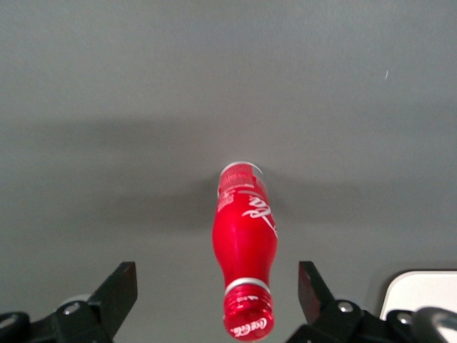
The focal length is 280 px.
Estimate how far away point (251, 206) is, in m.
0.194
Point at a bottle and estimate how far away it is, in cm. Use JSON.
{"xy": [245, 236], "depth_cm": 17.3}
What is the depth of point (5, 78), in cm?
26.0
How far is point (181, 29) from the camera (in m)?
0.247
